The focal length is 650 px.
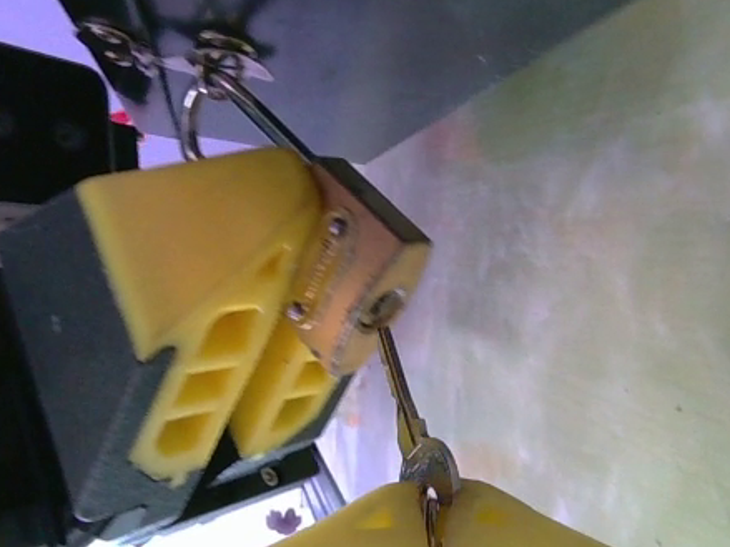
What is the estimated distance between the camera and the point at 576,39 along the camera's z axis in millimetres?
153

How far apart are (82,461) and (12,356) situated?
0.133ft

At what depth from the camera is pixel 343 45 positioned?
0.138 m

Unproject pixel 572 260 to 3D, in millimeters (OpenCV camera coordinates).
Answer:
(52, -3, 158)

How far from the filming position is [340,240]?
0.108 metres

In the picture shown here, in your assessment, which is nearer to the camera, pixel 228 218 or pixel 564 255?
pixel 228 218

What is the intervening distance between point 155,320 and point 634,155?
9.9cm

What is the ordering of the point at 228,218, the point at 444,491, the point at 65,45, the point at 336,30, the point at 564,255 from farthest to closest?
1. the point at 65,45
2. the point at 564,255
3. the point at 336,30
4. the point at 228,218
5. the point at 444,491

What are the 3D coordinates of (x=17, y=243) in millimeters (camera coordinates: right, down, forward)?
(-66, -6, 129)

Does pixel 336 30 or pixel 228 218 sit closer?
pixel 228 218

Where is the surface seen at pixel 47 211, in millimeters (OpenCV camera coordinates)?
(-57, -11, 121)

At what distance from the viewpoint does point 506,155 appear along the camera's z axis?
7.62 inches

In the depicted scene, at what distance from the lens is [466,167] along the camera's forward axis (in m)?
0.227

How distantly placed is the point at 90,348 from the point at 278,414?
0.045 metres

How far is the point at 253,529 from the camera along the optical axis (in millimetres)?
739

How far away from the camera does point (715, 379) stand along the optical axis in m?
0.111

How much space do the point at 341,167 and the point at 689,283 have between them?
6.8 cm

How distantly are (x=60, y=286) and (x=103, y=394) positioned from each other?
22mm

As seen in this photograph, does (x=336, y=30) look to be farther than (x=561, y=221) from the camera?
No

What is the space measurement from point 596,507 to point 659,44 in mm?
105

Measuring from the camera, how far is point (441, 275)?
25.7 cm

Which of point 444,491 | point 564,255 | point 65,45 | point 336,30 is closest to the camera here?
point 444,491

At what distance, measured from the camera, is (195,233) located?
0.356 feet
